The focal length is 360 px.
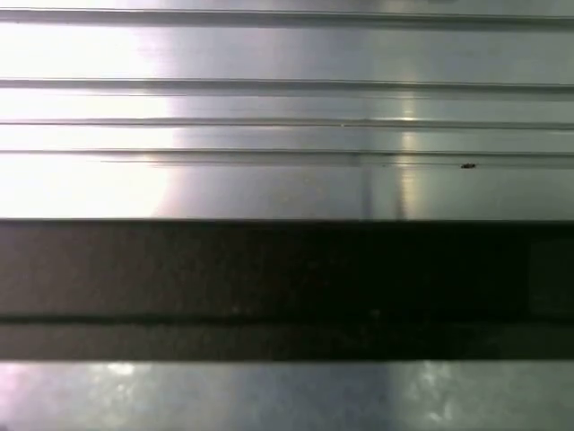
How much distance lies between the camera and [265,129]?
21.1cm

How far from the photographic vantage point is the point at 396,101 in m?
0.210

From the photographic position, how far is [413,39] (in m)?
0.204

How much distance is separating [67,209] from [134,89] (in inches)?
3.20

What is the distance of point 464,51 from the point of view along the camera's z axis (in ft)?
0.674

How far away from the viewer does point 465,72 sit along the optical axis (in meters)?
0.206

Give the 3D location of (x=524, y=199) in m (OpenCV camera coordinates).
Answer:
(0.146, -0.012, 0.215)

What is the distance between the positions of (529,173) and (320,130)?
0.432 feet

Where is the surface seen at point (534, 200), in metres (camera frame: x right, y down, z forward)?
(0.152, -0.011, 0.215)

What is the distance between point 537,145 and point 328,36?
0.143m

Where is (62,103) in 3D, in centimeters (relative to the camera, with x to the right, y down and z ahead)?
(-13.0, -6.7, 20.5)

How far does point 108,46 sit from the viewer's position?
0.201 m

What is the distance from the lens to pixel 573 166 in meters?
0.220

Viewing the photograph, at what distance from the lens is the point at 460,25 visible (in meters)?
0.205

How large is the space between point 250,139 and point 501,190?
155 millimetres

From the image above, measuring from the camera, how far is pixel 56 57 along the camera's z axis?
0.201 metres

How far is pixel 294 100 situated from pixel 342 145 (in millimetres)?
39

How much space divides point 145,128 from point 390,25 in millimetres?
155
